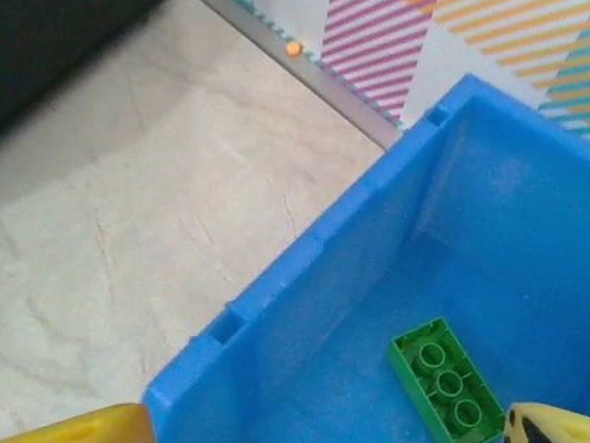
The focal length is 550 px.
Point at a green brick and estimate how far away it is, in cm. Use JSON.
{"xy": [457, 405], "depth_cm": 26.9}
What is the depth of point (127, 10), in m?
0.401
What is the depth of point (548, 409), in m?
0.085
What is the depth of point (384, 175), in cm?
23.6
